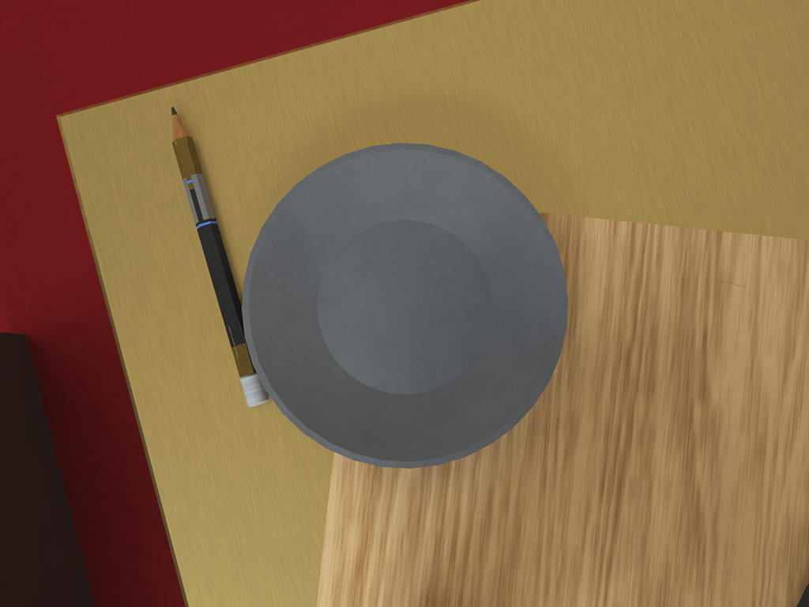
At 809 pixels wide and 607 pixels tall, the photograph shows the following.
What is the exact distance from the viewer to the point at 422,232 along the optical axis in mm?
483

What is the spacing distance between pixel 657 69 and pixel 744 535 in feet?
0.723

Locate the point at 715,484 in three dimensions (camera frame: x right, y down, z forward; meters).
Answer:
(0.143, 0.083, 0.480)

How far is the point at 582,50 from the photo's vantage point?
493 millimetres

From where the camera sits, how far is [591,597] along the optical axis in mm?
477

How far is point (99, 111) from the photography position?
19.37 inches

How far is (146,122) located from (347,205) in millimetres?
105

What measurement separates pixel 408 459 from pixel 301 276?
3.80 inches

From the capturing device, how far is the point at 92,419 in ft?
4.268

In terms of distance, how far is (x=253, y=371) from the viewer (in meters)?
0.475

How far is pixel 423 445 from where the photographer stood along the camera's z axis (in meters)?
0.463

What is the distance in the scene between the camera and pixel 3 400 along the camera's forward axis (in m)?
1.181

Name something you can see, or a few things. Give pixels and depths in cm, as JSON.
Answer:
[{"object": "pencil", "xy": [216, 259], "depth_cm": 47.8}]

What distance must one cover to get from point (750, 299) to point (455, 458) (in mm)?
157

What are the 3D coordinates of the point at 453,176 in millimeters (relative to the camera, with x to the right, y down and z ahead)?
(22, -57, 471)
